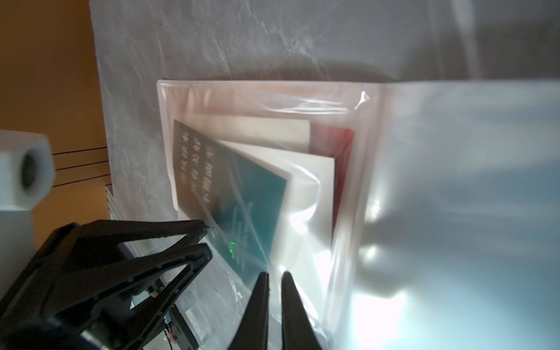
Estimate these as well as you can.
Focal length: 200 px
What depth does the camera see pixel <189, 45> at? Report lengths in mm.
Around 170 millimeters.

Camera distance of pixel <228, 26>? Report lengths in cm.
Around 13.9 centimeters.

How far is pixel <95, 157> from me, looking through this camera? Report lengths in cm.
Around 43.9 centimeters.

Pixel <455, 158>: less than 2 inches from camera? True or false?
False.

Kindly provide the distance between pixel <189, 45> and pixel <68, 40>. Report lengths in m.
Around 0.307 meters.

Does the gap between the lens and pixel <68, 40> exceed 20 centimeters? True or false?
True.

